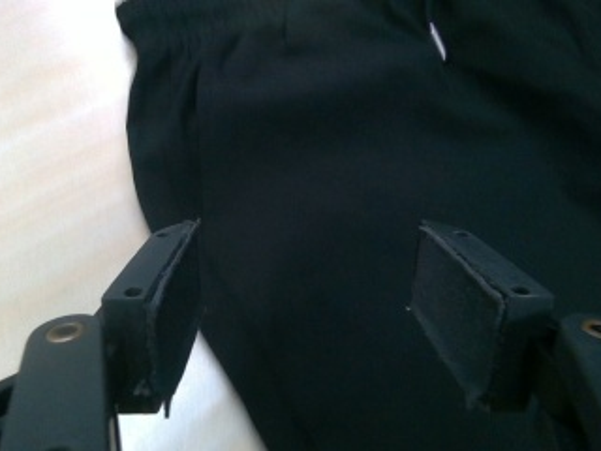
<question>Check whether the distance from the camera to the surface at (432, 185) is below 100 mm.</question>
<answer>No</answer>
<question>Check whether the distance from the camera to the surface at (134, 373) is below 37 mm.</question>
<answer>No</answer>
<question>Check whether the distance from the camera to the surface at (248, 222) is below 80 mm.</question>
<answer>No</answer>
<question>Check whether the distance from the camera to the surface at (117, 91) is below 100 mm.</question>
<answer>No</answer>
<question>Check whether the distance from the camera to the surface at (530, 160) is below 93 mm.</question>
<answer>No</answer>
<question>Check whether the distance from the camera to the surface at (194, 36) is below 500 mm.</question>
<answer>Yes</answer>
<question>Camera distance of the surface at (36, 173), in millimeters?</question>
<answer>210</answer>
